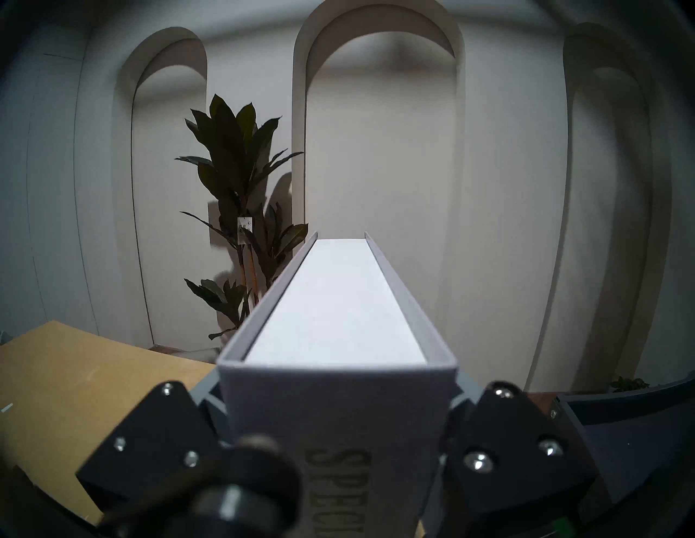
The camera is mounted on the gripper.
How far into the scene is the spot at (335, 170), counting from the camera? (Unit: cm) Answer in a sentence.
Measured from the camera, the spot at (335, 170) is 141.9 cm away.
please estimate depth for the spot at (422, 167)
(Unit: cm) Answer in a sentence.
In this image, the depth of the spot at (422, 167) is roughly 132.7 cm.
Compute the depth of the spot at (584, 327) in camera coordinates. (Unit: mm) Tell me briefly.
The spot at (584, 327) is at a depth of 1339 mm.
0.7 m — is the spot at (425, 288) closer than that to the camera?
No
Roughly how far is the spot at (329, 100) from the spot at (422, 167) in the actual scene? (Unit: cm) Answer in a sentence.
The direct distance between the spot at (329, 100) and the spot at (422, 167) works out to 60.9 cm.
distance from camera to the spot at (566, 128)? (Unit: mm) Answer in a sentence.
The spot at (566, 128) appears at a camera distance of 992 mm.
